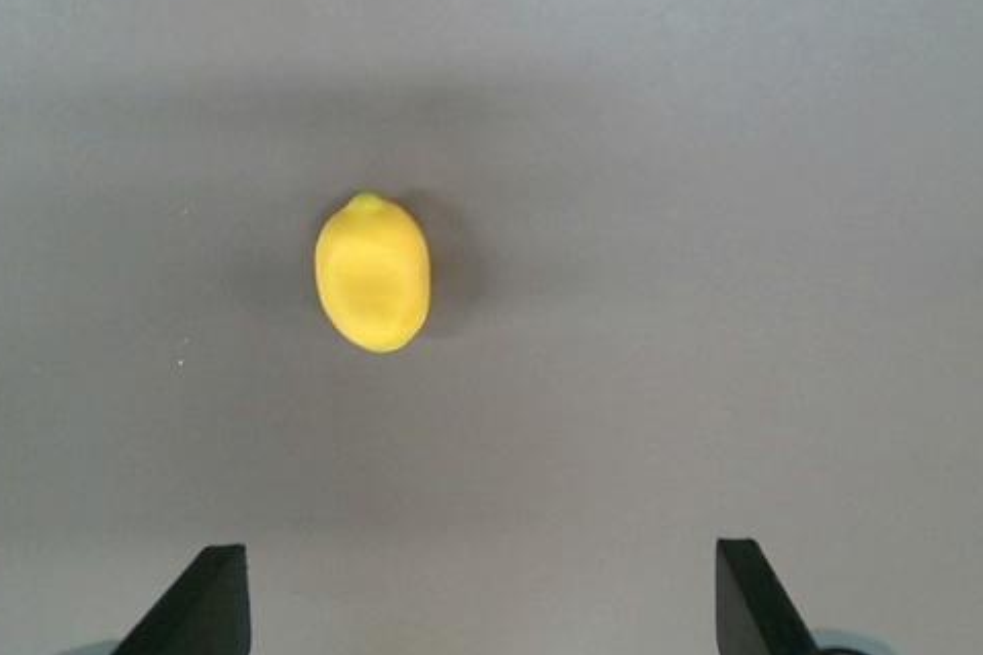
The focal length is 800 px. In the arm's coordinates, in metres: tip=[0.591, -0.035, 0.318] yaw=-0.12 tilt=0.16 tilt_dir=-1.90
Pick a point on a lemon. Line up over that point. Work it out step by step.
Lemon: pixel (372, 253)
Spot straight below the gripper: (527, 223)
Error right in the picture ≈ -0.082 m
Error up in the picture ≈ -0.005 m
Picture right, in the arm's axes = (cos(yaw), sin(yaw)) = (cos(-0.12), sin(-0.12)) = (0.993, -0.120)
Picture up, in the arm's axes = (-sin(yaw), cos(yaw)) = (0.120, 0.993)
Move = error right × picture right + error up × picture up = -0.082 × (0.993, -0.120) + (-0.005) × (0.120, 0.993) = (-0.082, 0.005) m
New position = tip + move = (0.591, -0.035) + (-0.082, 0.005) = (0.509, -0.030) m
Length of the move = √((-0.082)² + 0.005²) = 0.082 m
Already lined up (within 0.02 m)? 0.082 ≥ 0.02, so no
